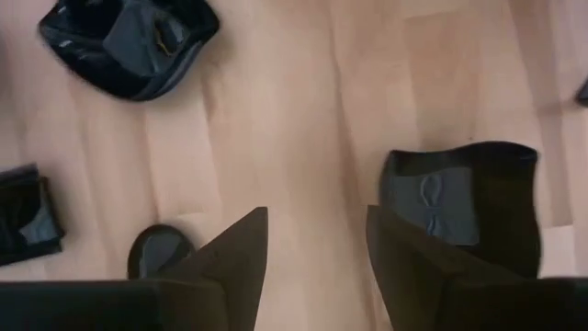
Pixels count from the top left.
Is the wavy-rimmed plate @ (129, 41) situated within 40 centimetres of the tips of the gripper's fingers, straight-line? Write 1 for yes and 0 for no. Answer: 1
To get to the squarish plate @ (464, 202) in this view, which way must the wavy-rimmed plate @ (129, 41) slide, left or right? Answer: Right
Which way, left or right, should the squarish plate @ (464, 202) be dragged across the image to reach the teardrop plate @ (158, 250)? Answer: Left
In the image, should the wavy-rimmed plate @ (129, 41) move up or down to reach the squarish plate @ (464, 202)? Answer: Down
would the gripper's fingertips end up short of the squarish plate @ (464, 202) after going 20 centimetres forward? Write 1 for yes and 0 for no. Answer: 0
